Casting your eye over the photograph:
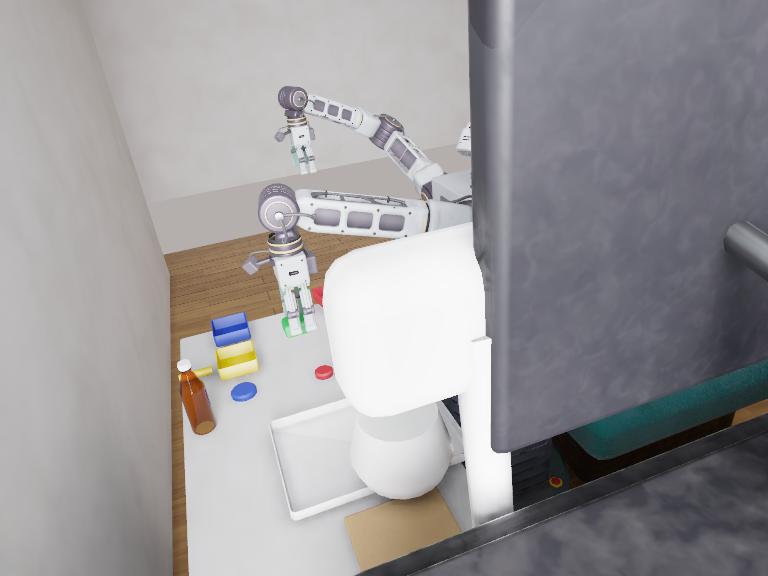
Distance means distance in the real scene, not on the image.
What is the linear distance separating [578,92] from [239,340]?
5.142 feet

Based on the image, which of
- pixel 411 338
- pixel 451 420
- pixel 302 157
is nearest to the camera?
pixel 411 338

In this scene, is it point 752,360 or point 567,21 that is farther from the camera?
point 752,360

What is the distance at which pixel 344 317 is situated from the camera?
0.555 metres

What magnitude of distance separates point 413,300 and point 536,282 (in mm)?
130

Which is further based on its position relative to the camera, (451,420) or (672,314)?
(451,420)

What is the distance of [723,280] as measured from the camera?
0.666m

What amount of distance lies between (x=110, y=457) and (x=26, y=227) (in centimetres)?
76.1

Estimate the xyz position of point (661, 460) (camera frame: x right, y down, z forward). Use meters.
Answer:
(0.376, 0.233, 0.739)

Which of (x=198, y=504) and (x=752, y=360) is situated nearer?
(x=752, y=360)

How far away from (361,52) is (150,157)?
2.772 metres

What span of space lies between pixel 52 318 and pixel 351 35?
19.018ft

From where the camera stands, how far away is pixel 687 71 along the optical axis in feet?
1.697

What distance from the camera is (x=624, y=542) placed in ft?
1.991

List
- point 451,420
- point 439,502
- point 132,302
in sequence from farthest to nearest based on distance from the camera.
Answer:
point 132,302
point 451,420
point 439,502

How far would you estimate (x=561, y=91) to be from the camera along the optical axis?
18.94 inches

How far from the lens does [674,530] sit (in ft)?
2.013

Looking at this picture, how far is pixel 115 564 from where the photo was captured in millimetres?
1554

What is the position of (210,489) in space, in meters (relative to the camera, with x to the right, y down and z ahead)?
(-0.415, 0.482, 1.305)

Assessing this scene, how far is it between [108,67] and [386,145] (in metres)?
5.128

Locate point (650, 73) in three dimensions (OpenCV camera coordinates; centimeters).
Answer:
(24.6, -19.8, 50.4)

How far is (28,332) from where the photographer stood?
1.364m

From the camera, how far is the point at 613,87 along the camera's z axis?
0.497 metres
